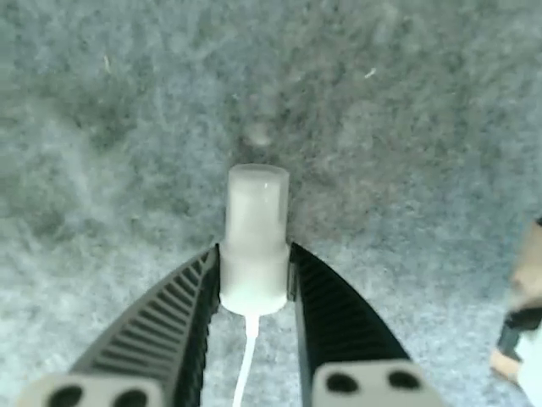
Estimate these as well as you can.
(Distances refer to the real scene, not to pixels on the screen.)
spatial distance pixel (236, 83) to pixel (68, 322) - 11.0 centimetres
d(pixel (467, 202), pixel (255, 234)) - 7.1 centimetres
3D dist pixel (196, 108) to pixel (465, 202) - 9.1 centimetres
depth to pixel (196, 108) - 11.4 centimetres
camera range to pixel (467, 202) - 12.6 centimetres
